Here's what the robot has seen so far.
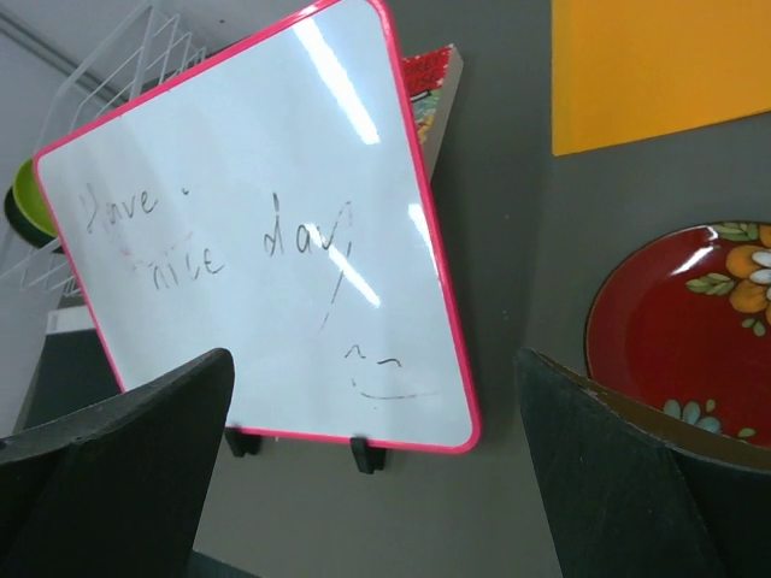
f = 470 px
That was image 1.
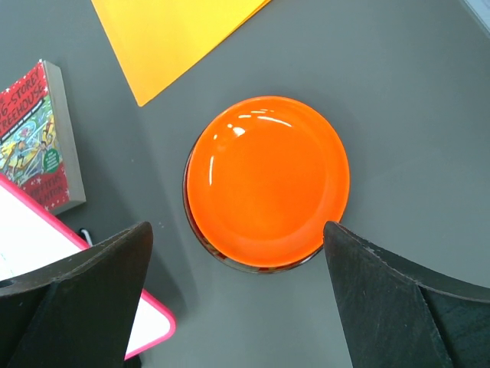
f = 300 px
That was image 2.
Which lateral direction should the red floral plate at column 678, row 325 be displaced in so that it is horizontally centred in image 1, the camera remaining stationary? left
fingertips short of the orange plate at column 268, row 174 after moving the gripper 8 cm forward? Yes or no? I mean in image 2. yes
